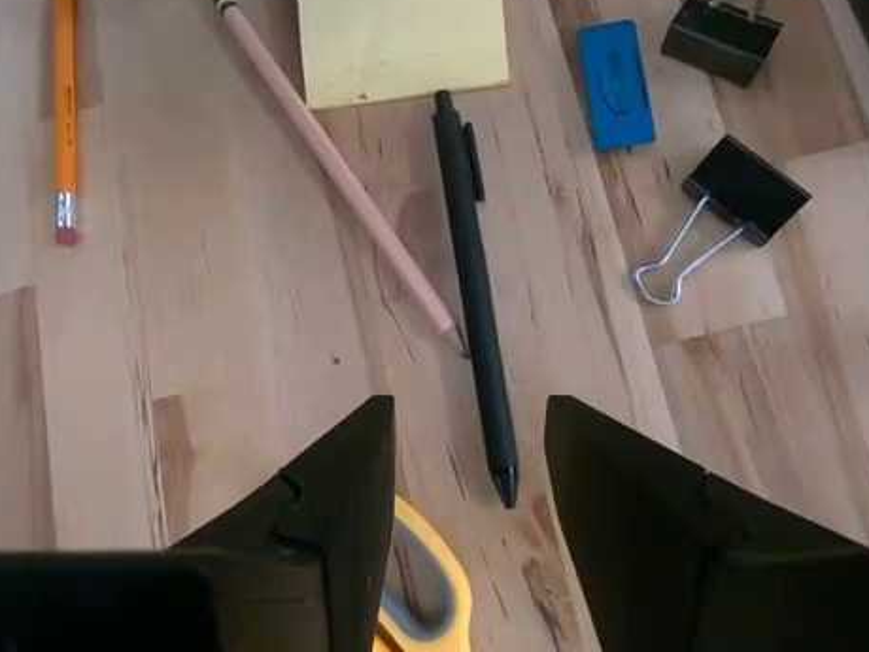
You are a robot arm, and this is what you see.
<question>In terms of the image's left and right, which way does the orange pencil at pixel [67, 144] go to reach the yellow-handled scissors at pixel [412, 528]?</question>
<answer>right</answer>
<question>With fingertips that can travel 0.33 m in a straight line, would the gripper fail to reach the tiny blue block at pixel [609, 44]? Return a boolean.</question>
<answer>false</answer>
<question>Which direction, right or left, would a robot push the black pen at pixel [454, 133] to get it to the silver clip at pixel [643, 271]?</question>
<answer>right</answer>
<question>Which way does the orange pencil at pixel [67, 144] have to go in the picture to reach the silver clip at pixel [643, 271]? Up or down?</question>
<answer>down</answer>
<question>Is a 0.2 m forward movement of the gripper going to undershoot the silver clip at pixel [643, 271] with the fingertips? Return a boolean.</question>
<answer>false</answer>
